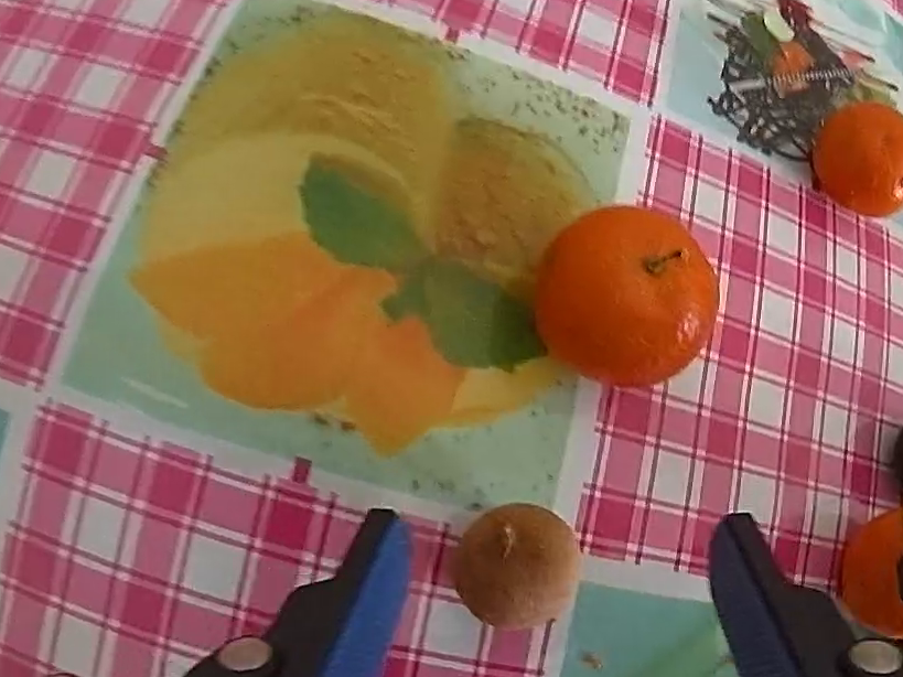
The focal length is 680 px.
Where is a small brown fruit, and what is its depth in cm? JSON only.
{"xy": [514, 567], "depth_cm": 12.2}
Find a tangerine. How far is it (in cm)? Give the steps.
Location: (624, 282)
Opposite edges: (535, 295), (719, 295)
Size in the image = 719 - 535 = 184 px
Real size ≈ 3.9 cm
Distance = focal length * real size / size in the image = 680 * 3.9 / 184 = 14.4 cm
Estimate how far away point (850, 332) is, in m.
0.193
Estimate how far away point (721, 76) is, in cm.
20.2
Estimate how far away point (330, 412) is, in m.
0.136
